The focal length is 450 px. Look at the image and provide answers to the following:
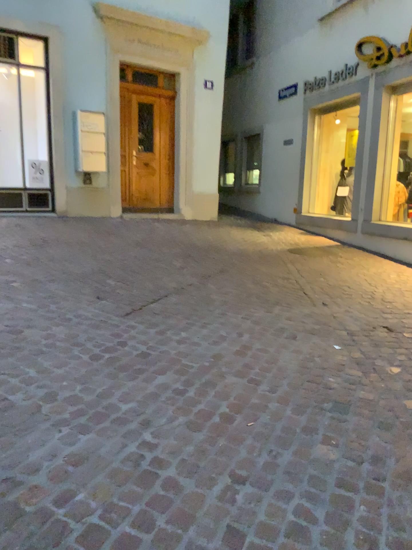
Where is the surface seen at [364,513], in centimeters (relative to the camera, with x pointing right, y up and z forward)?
(60, -92, 170)

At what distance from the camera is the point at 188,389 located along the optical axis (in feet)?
8.18

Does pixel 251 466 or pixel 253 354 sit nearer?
pixel 251 466

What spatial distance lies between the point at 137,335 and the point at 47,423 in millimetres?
1123

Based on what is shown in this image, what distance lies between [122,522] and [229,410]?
87 centimetres

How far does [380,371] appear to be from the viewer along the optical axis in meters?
2.89

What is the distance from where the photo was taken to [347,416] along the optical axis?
91.8 inches

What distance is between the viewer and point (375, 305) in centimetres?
420

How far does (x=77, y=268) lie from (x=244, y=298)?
1685mm

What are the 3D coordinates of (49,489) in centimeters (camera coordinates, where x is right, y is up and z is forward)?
(-57, -81, 167)

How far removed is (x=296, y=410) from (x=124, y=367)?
1.00 metres

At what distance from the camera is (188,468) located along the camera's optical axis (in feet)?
6.10

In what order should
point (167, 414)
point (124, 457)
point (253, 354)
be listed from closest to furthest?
1. point (124, 457)
2. point (167, 414)
3. point (253, 354)

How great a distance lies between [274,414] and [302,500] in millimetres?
592

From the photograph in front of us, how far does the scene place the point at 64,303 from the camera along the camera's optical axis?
11.7 ft

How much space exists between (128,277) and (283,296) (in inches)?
59.0

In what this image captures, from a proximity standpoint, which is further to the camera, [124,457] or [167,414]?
[167,414]

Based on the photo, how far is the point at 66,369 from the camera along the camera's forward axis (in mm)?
2547

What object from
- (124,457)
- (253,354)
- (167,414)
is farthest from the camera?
(253,354)

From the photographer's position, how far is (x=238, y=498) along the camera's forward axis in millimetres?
1722

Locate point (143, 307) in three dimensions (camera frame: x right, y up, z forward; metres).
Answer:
(-0.50, -0.31, 3.66)

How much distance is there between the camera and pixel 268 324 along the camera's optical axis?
3.56m
